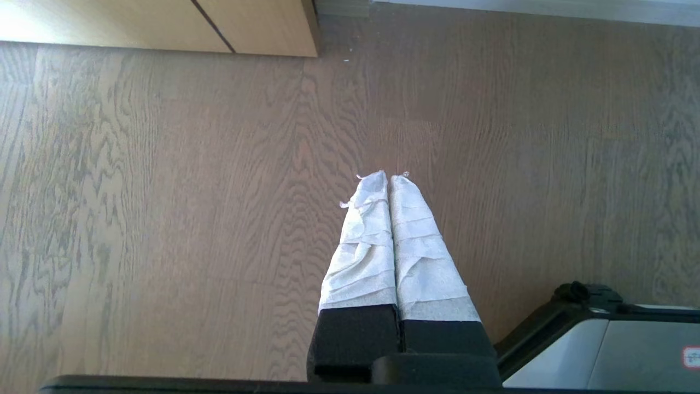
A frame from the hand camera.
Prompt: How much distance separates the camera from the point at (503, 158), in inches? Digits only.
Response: 26.6

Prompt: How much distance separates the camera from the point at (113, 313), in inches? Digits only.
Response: 26.8

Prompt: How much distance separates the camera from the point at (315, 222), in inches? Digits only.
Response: 26.7

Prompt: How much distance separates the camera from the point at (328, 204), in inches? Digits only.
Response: 26.8

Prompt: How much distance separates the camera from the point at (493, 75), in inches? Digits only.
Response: 27.0

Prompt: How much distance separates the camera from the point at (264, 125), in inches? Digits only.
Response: 27.4

